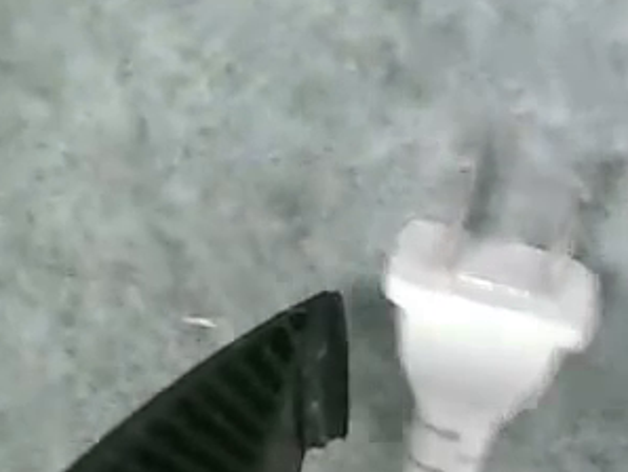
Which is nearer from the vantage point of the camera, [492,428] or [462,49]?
[462,49]

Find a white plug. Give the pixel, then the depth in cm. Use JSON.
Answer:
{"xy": [492, 302], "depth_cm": 12.0}

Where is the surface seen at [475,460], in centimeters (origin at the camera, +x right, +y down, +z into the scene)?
(2.3, 3.1, 13.4)

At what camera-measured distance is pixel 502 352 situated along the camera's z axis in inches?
4.87

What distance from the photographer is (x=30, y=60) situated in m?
0.115

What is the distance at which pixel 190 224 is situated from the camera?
12.3cm

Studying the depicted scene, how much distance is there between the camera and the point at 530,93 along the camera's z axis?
0.358ft

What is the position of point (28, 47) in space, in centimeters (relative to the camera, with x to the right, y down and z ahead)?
(-3.3, -2.2, 11.4)

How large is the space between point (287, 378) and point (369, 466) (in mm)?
36

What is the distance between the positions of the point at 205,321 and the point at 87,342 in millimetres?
16

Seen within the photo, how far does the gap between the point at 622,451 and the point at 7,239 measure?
88 mm

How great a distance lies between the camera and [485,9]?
0.105 metres

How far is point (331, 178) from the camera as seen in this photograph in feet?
0.386

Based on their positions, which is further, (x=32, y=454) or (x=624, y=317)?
(x=32, y=454)

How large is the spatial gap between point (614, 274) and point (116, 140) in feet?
0.212

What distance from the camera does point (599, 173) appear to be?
0.371ft

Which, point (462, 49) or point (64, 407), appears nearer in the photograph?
point (462, 49)

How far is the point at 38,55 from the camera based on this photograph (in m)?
0.115
